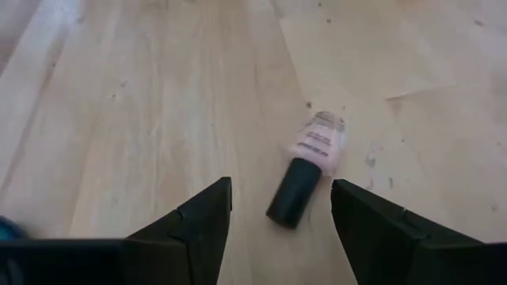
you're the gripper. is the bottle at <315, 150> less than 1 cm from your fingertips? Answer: no
